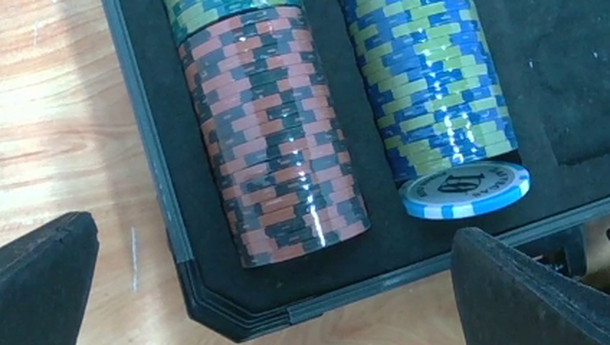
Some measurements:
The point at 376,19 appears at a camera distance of 18 centimeters.
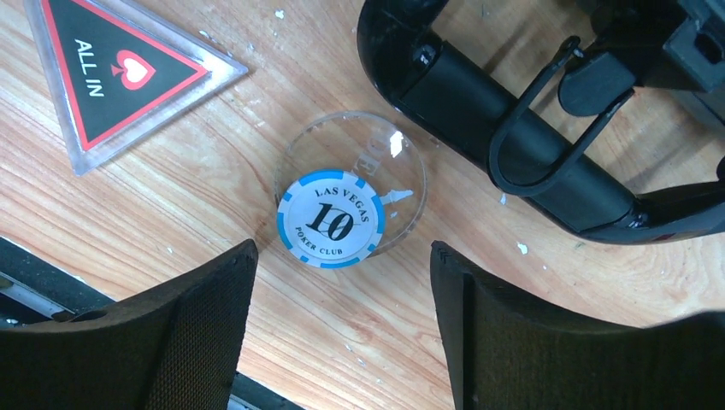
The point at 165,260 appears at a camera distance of 15 centimeters.
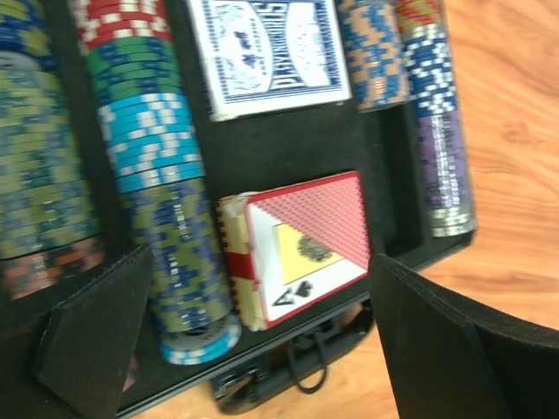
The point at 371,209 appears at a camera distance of 25 centimeters.
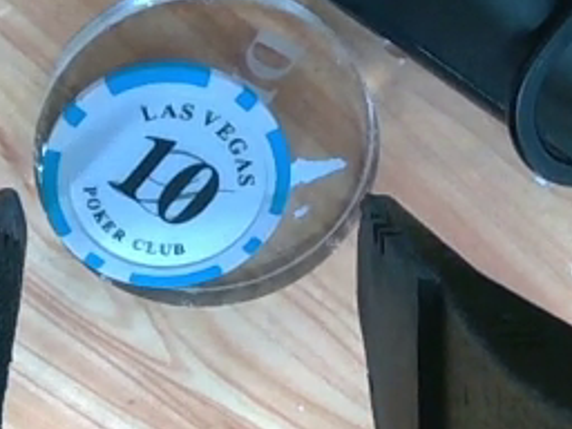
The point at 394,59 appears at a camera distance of 16 centimeters.
